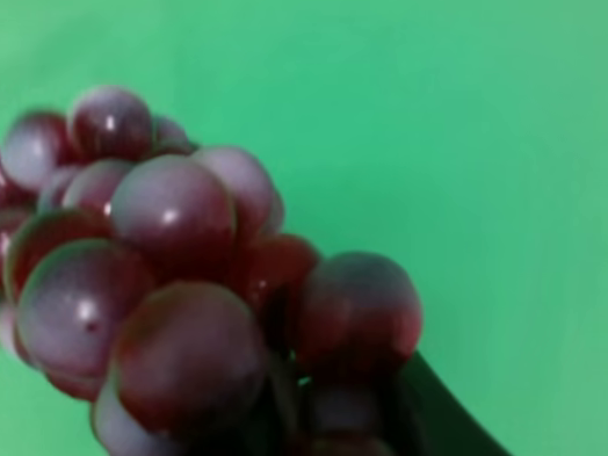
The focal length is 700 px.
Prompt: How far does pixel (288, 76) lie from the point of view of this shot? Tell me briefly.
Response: The depth is 0.369 m.

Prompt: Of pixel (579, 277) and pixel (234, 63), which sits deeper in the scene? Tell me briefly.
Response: Pixel (579, 277) sits farther back.

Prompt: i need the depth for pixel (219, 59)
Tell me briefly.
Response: I'd say 0.349 m.

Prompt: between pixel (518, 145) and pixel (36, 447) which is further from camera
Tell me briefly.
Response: Farther: pixel (518, 145)

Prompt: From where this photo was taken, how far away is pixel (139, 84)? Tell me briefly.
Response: Estimated at 0.333 m.

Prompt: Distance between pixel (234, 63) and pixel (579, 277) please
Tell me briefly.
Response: About 0.297 m, straight-line.

